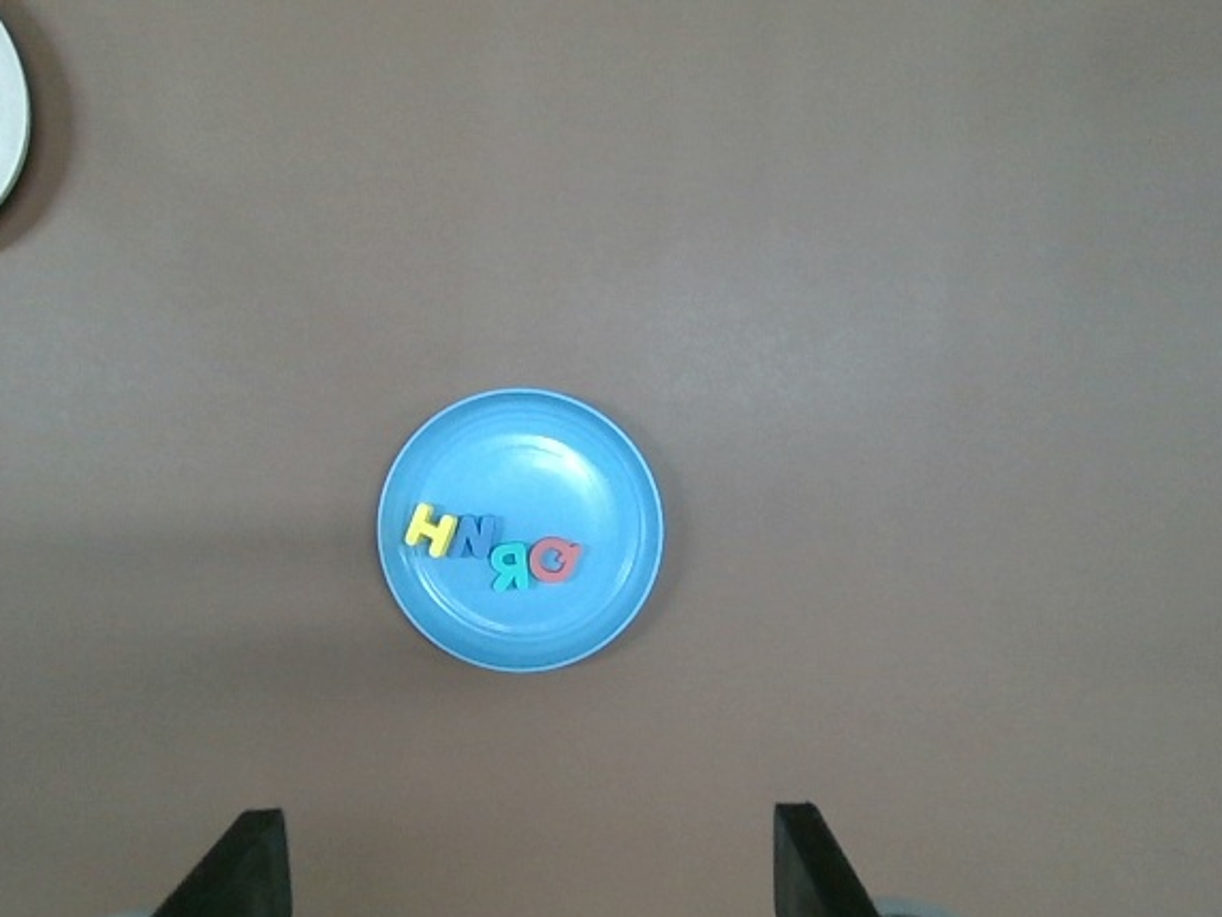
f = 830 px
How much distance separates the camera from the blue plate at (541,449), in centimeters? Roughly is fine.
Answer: Roughly 59 centimeters.
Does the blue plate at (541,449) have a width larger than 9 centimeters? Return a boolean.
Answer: true
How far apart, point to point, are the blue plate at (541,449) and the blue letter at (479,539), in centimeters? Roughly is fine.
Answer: Straight line: 8 centimeters.
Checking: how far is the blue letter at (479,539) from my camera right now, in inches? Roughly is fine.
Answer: Depth: 23 inches.
